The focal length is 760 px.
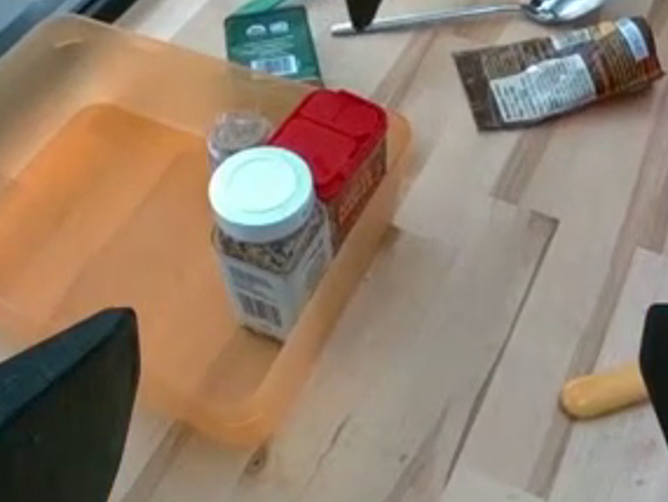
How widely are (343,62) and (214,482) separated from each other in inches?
11.77

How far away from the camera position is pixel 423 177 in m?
0.464

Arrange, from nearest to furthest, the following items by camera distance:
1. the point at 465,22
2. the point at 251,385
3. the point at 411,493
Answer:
the point at 411,493
the point at 251,385
the point at 465,22

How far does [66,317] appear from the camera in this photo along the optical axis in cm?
42.2

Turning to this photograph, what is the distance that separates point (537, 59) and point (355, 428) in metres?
0.281

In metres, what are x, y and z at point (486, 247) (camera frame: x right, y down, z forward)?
(0.086, -0.002, 0.432)

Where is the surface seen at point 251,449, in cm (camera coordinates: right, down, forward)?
(-4.0, 9.5, 37.4)

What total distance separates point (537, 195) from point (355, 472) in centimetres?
19.6

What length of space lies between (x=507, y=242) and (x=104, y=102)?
0.288 m

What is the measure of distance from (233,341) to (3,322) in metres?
0.123

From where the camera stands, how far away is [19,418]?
0.244 feet

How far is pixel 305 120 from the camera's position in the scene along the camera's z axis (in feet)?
1.254

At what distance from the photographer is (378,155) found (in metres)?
0.386

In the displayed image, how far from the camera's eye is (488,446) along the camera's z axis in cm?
36.6

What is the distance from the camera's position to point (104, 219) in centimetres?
46.1

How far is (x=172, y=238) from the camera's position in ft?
1.474

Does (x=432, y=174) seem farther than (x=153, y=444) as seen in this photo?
Yes

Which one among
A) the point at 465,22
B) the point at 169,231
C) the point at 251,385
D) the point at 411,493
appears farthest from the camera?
the point at 465,22

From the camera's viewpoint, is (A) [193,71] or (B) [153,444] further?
(A) [193,71]

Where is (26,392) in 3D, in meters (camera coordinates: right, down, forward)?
(-0.031, 0.014, 0.078)

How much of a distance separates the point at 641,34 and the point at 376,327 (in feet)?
0.847

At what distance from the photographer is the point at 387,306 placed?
0.414m
